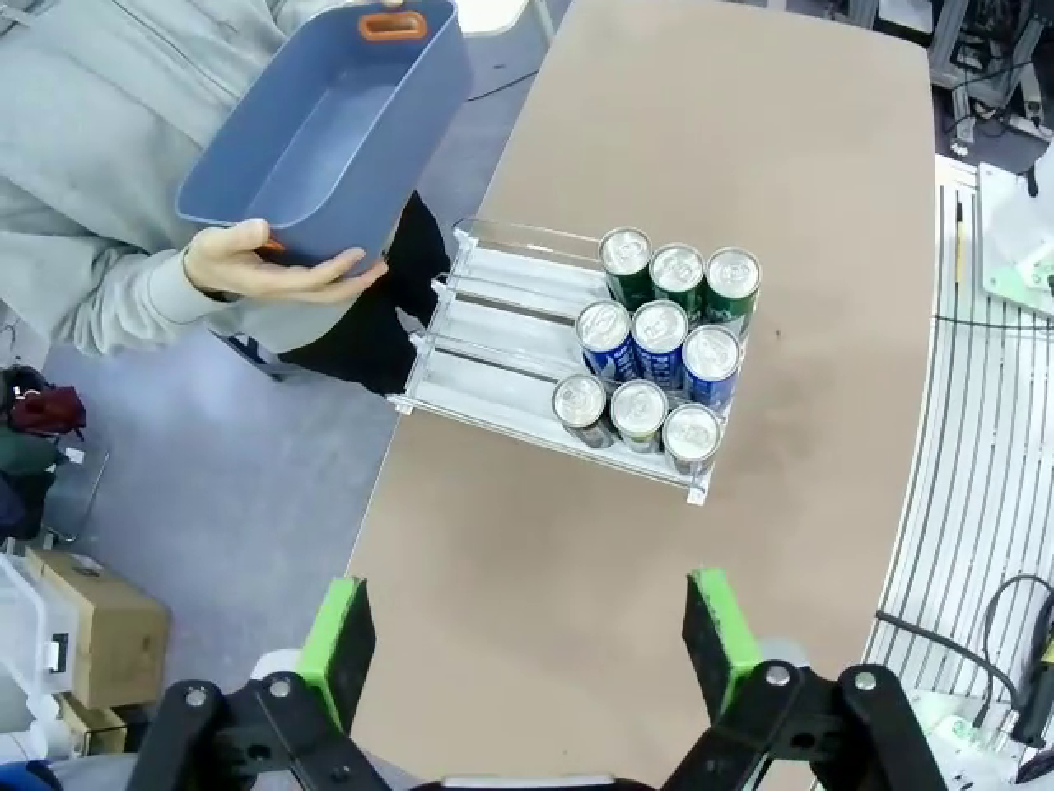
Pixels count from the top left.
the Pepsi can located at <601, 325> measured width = 2 in
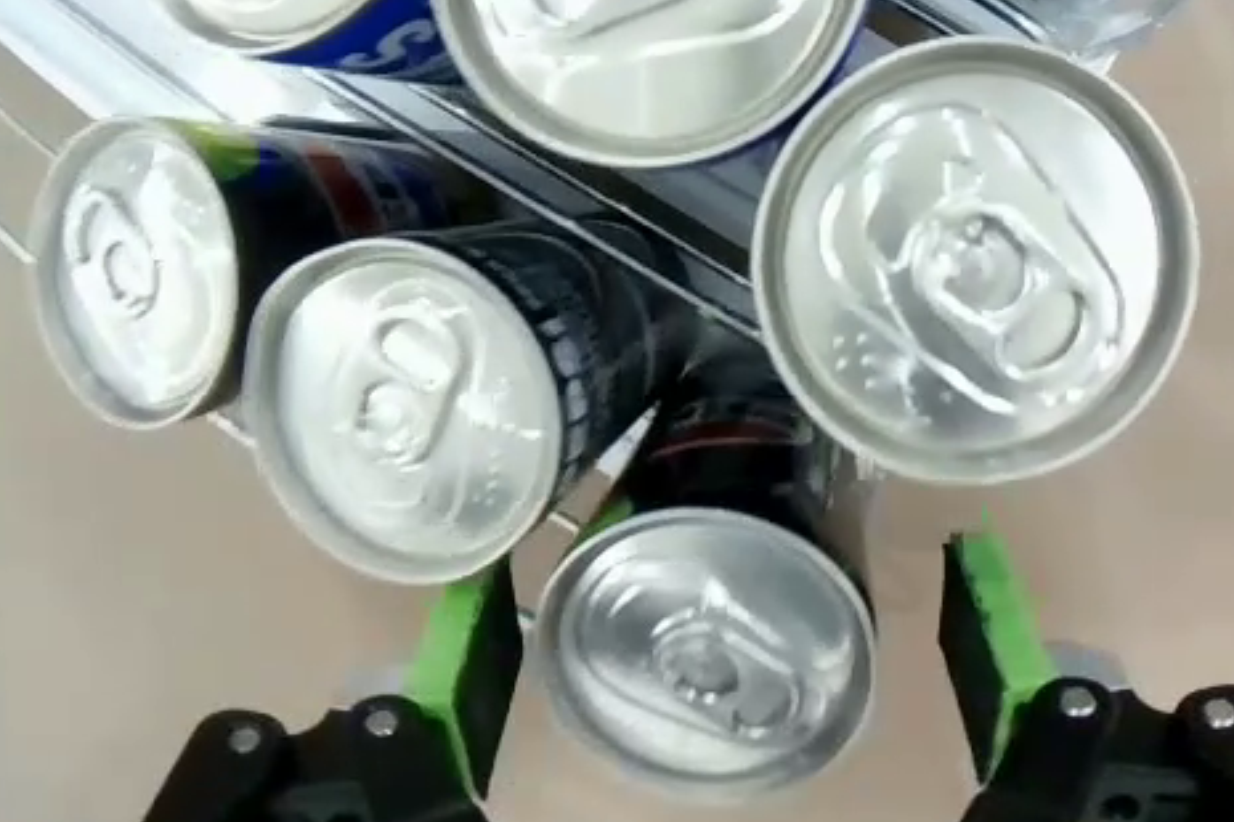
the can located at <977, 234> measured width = 2 in
